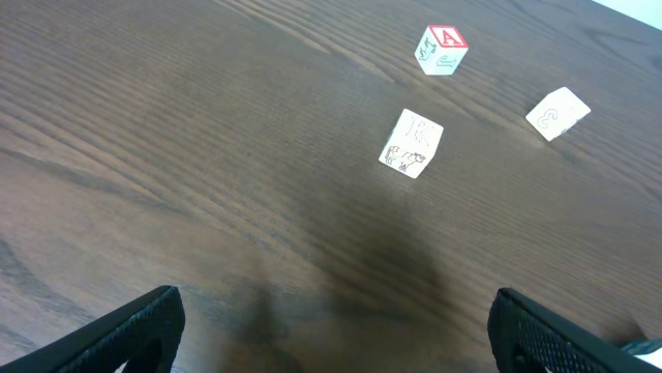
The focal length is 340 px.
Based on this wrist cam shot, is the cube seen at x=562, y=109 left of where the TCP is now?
no
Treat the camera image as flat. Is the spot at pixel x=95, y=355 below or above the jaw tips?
In the camera image, the spot at pixel x=95, y=355 is below the jaw tips.
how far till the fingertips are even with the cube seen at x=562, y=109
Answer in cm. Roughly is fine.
Around 21 cm forward.
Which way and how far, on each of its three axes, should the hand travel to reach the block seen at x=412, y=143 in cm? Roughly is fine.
That's 5 cm to the right, 0 cm up and 14 cm forward.
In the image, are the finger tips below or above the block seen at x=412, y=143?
In the image, the finger tips are below the block seen at x=412, y=143.
